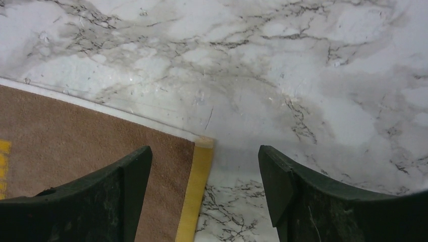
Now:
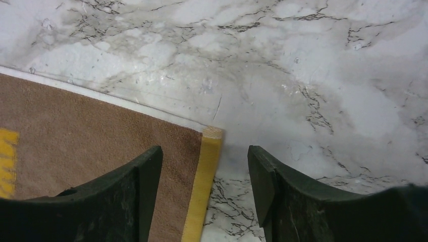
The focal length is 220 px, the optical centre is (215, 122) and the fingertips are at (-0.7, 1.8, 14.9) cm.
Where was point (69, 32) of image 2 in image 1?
[66, 45]
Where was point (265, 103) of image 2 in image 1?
[254, 114]
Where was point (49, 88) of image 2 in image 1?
[44, 99]
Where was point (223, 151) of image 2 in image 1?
[214, 160]
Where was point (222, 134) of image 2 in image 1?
[213, 144]
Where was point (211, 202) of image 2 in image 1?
[203, 209]
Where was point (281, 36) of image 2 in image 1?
[268, 53]
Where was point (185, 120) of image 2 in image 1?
[179, 130]
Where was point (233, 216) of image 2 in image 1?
[224, 222]
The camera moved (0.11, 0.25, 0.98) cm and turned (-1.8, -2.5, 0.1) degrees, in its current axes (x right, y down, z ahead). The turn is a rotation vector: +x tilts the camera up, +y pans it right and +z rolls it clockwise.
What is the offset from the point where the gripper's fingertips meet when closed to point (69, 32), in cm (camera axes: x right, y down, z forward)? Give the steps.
In image 1: (66, 45)
Lens distortion: small
Without the rotation = (66, 45) rotated by (1.8, 2.5, -0.1) degrees = (78, 40)
Shift in x = 78 − 69 = 9 px, too small to triangulate
Depth by eye ≈ 18.6 cm
Right of the camera ≈ -12.5 cm
Down from the camera ≈ -7.8 cm
Offset = (right, down, depth) − fingertips = (-12.5, -7.8, 18.6) − (-0.7, 1.8, 14.9) = (-11.8, -9.6, 3.7) cm
Is that point where the fingertips would close? no
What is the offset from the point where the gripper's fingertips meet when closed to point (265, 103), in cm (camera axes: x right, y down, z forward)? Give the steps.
In image 1: (254, 114)
Lens distortion: small
Without the rotation = (254, 114) rotated by (1.8, 2.5, -0.1) degrees = (264, 107)
Shift in y = 107 − 103 = 4 px, too small to triangulate
Depth by eye ≈ 16.4 cm
Right of the camera = (x − centre x) × depth / focal length = (265 − 215) × 16.4 / 220 = 3.7 cm
Down from the camera = (y − centre y) × depth / focal length = (103 − 122) × 16.4 / 220 = -1.4 cm
Offset = (right, down, depth) − fingertips = (3.7, -1.4, 16.4) − (-0.7, 1.8, 14.9) = (4.4, -3.2, 1.5) cm
Is that point where the fingertips would close? no
